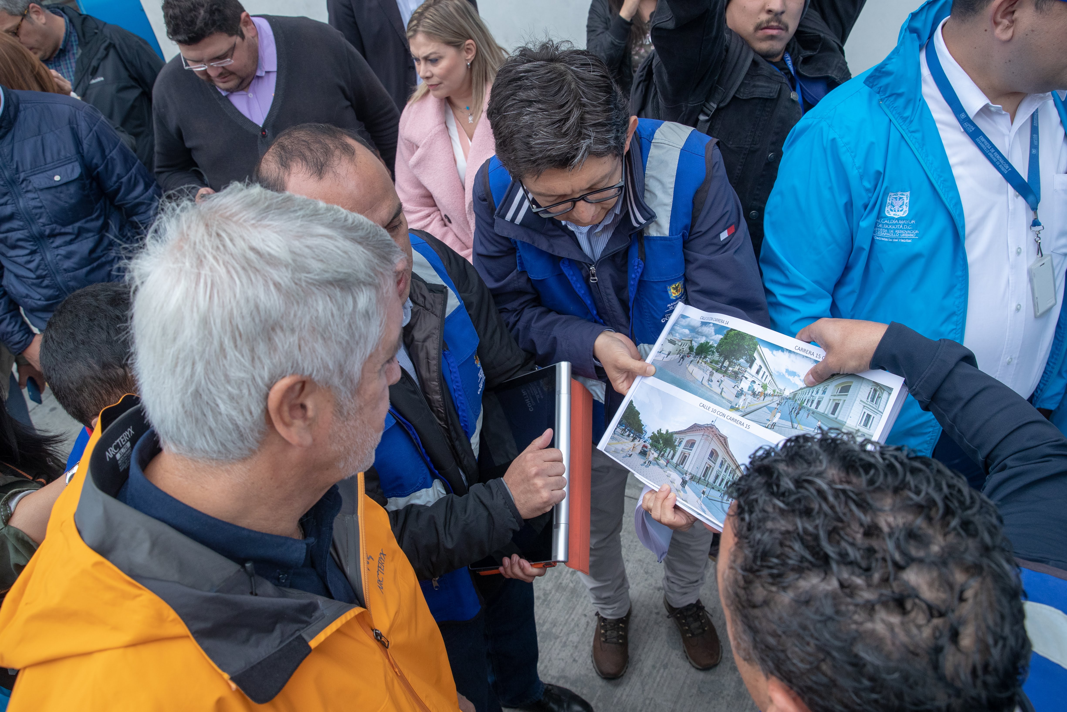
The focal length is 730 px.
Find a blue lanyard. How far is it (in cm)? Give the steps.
Position in the image: (990, 149)
Opposite edges: (926, 44), (1041, 255)
Span in the image = √((1041 − 926)² + (255 − 44)²) = 240 px
Real span ≈ 37.0 cm
Distance = focal length × real span / span in the image = 730 × 37.0 / 240 = 112.5 cm
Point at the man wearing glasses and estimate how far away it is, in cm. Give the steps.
Position in the image: (606, 278)
Opposite edges: (572, 51), (696, 666)
Span in the image = √((696 − 572)² + (666 − 51)²) = 627 px
Real span ≈ 106.2 cm
Distance = focal length × real span / span in the image = 730 × 106.2 / 627 = 123.6 cm
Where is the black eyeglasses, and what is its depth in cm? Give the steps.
Position in the image: (574, 201)
Opposite edges: (530, 209), (624, 188)
Span in the image = √((624 − 530)² + (209 − 188)²) = 96 px
Real span ≈ 15.4 cm
Distance = focal length × real span / span in the image = 730 × 15.4 / 96 = 117.1 cm
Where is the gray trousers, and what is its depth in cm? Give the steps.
Position in the image: (610, 548)
Opposite edges: (593, 449), (683, 605)
Span in the image = √((683 − 593)² + (605 − 449)²) = 180 px
Real span ≈ 38.7 cm
Distance = focal length × real span / span in the image = 730 × 38.7 / 180 = 157.0 cm
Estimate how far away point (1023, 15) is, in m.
1.01
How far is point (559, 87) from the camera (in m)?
1.12
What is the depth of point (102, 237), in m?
1.92
